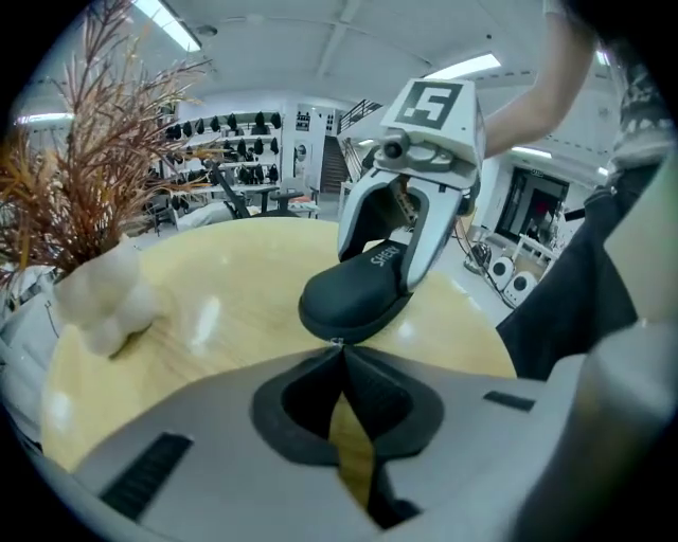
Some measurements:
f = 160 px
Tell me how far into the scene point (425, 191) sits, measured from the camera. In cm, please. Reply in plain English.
It's 12.1 cm away.
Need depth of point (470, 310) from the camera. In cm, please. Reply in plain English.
Approximately 16.8 cm.
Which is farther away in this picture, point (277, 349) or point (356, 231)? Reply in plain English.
It would be point (356, 231).
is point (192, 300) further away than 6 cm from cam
Yes.
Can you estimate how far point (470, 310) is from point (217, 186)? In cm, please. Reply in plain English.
Around 320.7 cm.
